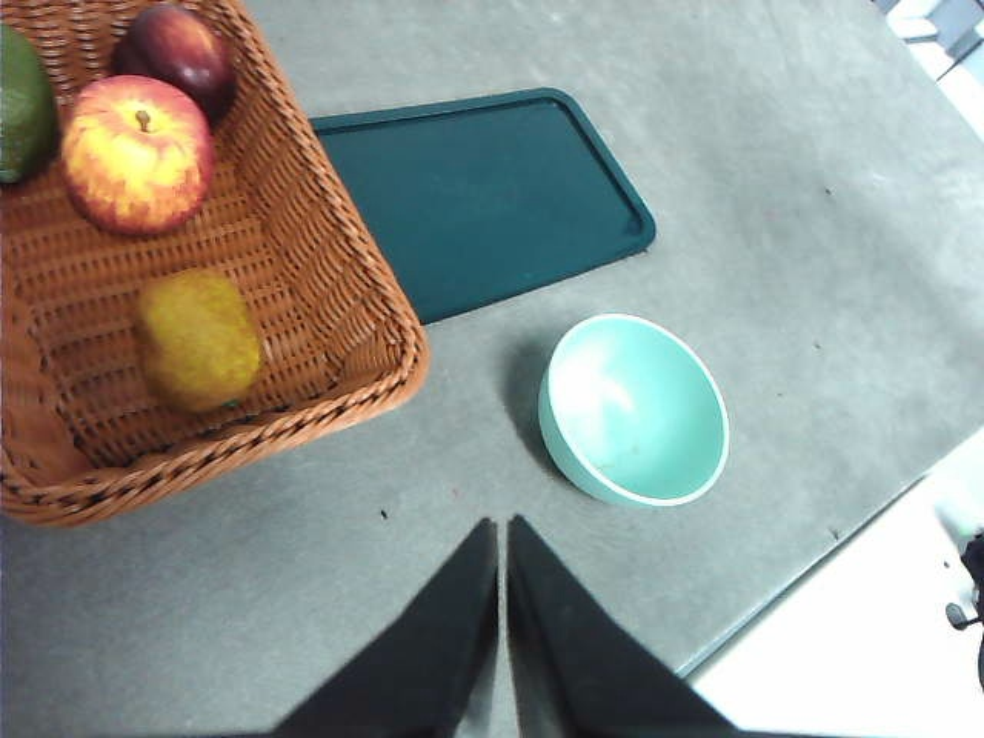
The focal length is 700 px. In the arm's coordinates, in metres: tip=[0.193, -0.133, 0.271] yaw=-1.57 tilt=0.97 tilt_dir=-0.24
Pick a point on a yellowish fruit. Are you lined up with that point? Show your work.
Yellowish fruit: at (197, 340)
Where the gripper would land, going straight down: (326, 714)
Error right in the image ~ -0.087 m
Error up in the image ~ 0.143 m
Image right, in the arm's axes = (cos(yaw), sin(yaw)) = (cos(-1.57), sin(-1.57)) = (0.001, -1.000)
Image up, in the arm's axes = (-sin(yaw), cos(yaw)) = (1.000, 0.001)
Move = error right * image right + error up * image up = -0.087 * (0.001, -1.000) + 0.143 * (1.000, 0.001) = (0.143, 0.087) m
Goal = tip + move = (0.193, -0.133) + (0.143, 0.087) = (0.336, -0.046) m
Length of the move = sqrt(0.143**2 + 0.087**2) = 0.167 m
Lined up (within 0.02 m)? 0.167 >= 0.02, so no
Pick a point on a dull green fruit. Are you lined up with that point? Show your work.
Dull green fruit: at (23, 105)
Where the gripper would land, going straight down: (326, 714)
Error right in the image ~ -0.189 m
Error up in the image ~ 0.249 m
Image right, in the arm's axes = (cos(yaw), sin(yaw)) = (cos(-1.57), sin(-1.57)) = (0.001, -1.000)
Image up, in the arm's axes = (-sin(yaw), cos(yaw)) = (1.000, 0.001)
Move = error right * image right + error up * image up = -0.189 * (0.001, -1.000) + 0.249 * (1.000, 0.001) = (0.249, 0.189) m
Goal = tip + move = (0.193, -0.133) + (0.249, 0.189) = (0.442, 0.056) m
Length of the move = sqrt(0.249**2 + 0.189**2) = 0.313 m
Lined up (within 0.02 m)? 0.313 >= 0.02, so no
